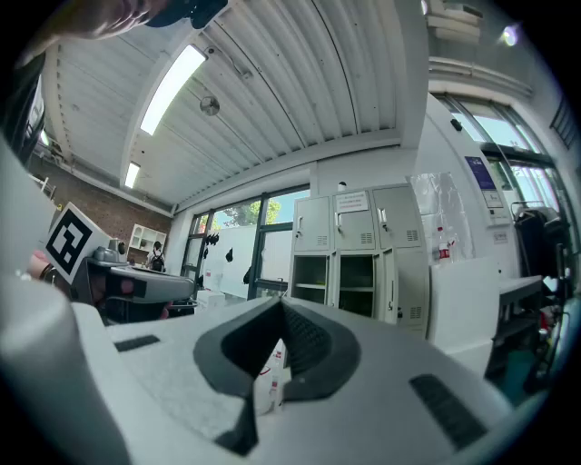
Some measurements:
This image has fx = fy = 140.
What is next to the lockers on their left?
Large dark-framed windows are next to the lockers on their left.
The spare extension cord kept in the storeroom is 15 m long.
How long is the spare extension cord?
The spare extension cord is 15 m long.
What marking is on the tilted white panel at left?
It has a black and white square pattern, like a fiducial marker.
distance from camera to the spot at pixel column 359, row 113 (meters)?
1.16
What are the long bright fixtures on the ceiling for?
They are normally used to light the room.
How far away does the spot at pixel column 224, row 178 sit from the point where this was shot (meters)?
2.50
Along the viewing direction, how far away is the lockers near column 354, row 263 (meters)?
1.12
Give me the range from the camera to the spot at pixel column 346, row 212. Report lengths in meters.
0.91
